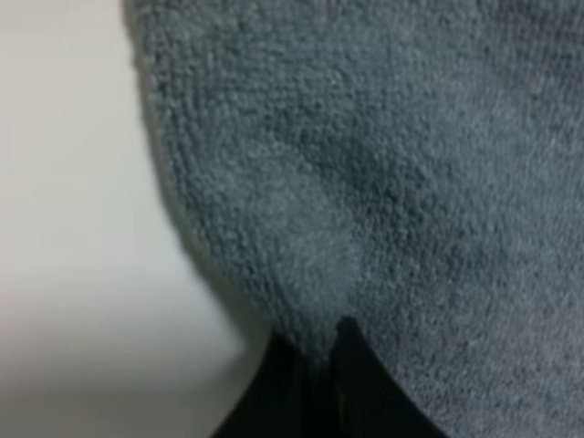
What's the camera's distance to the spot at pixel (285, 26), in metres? 0.103 m
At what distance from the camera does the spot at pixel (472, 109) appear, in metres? 0.117 m
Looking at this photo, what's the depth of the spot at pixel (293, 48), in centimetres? 10.4 cm
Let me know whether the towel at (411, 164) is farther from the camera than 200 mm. no
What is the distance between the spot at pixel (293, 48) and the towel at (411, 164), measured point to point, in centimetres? 3.3 cm
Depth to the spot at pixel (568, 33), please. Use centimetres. 11.7 cm
